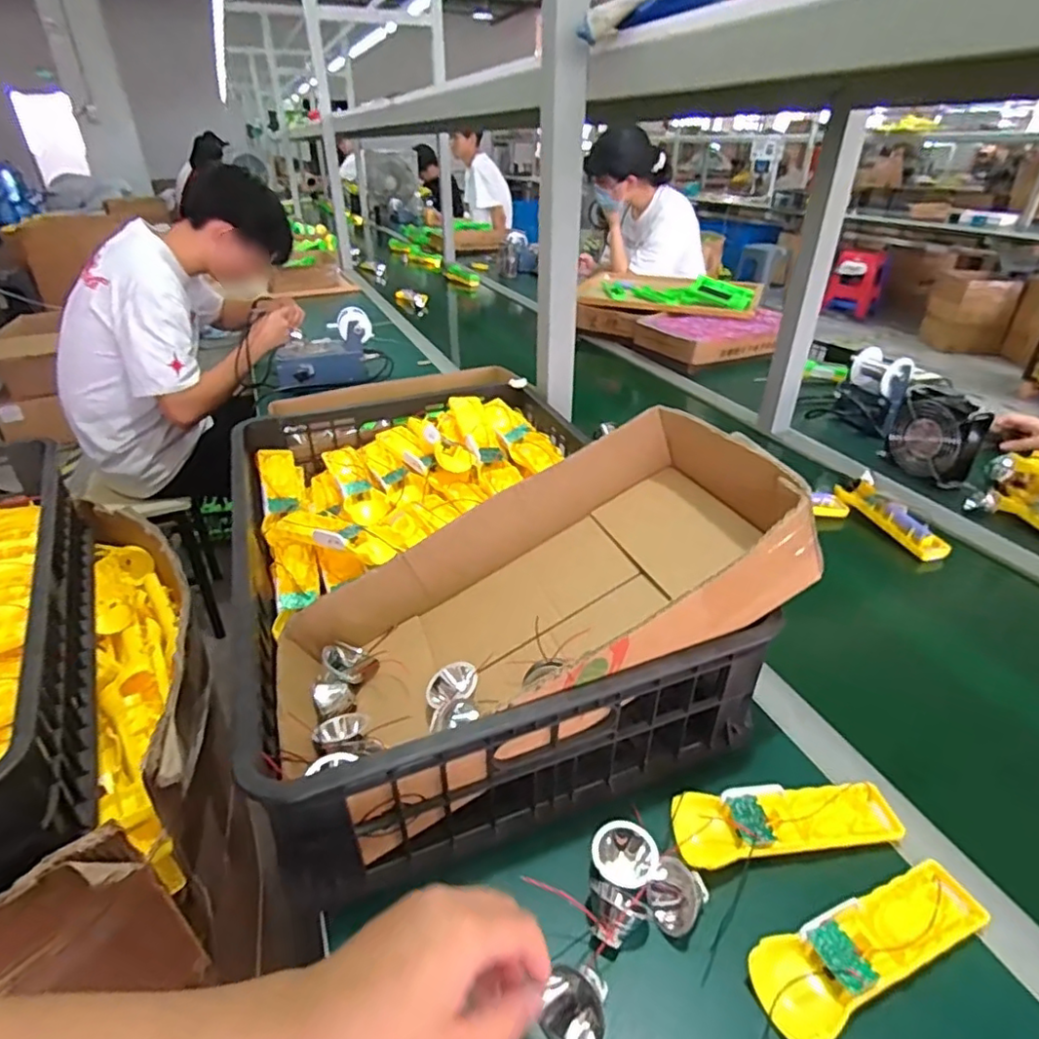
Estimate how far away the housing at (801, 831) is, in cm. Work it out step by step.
Opposite edges: (672, 835), (898, 818)
Actual size: about 17.3 cm
Size in the image = sqrt((898 - 672)^2 + (835 - 818)^2) = 227 px
Focal length: about 600 px
Depth = focal length * actual size / size in the image = 600 * 17.3 / 227 = 45.7 cm
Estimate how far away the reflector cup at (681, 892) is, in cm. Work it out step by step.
Opposite edges: (694, 871), (663, 935)
Actual size: about 4.9 cm
Size in the image = sqrt((694 - 663)^2 + (935 - 871)^2) = 71 px
Depth = focal length * actual size / size in the image = 600 * 4.9 / 71 = 41.4 cm
